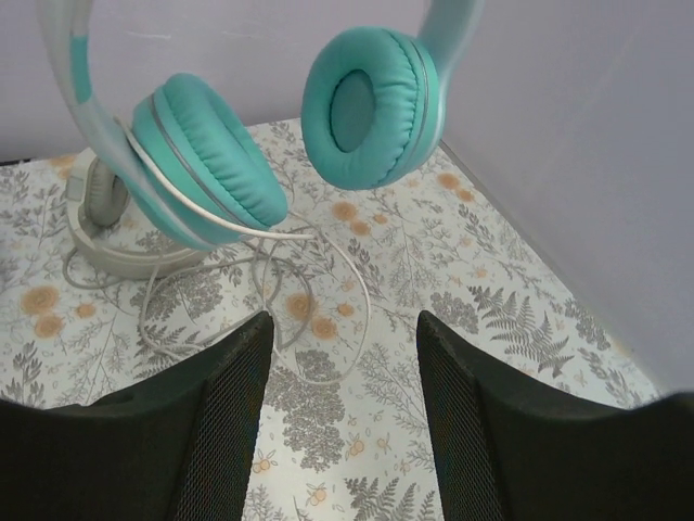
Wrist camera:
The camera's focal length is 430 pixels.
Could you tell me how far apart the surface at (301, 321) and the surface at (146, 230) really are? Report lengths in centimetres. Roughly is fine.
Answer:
25 cm
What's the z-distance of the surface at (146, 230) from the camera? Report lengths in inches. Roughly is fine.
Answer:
23 in
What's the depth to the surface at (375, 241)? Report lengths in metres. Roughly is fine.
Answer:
0.62 m
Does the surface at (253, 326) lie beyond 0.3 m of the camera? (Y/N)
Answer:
N
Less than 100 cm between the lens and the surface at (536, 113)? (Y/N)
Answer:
Y
